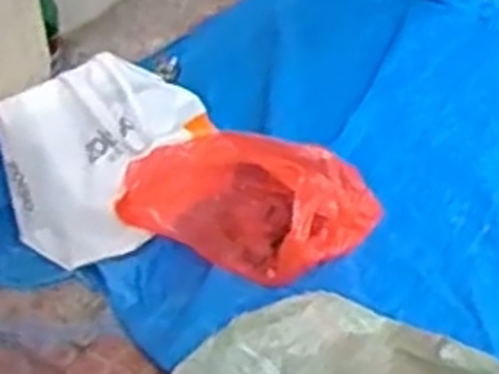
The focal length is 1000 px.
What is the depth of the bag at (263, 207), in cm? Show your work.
Endpoints: (140, 156), (358, 247)
Actual size ≈ 31.8 cm
Size in the image = √((358 − 140)² + (247 − 156)²) = 236 px
Distance = focal length × actual size / size in the image = 1000 × 31.8 / 236 = 134.7 cm
